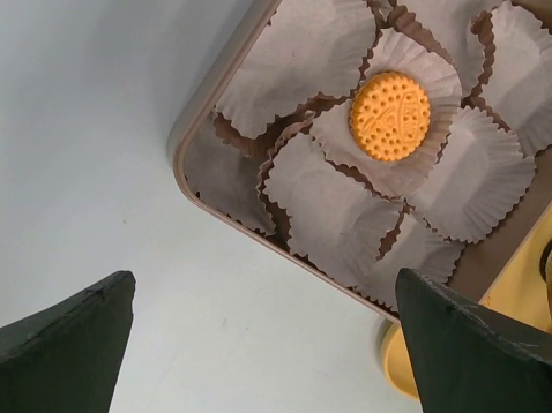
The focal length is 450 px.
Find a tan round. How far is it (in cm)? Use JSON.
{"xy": [389, 110], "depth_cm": 25.0}
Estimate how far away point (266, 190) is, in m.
0.234
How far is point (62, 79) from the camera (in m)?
0.216
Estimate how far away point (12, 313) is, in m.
0.239
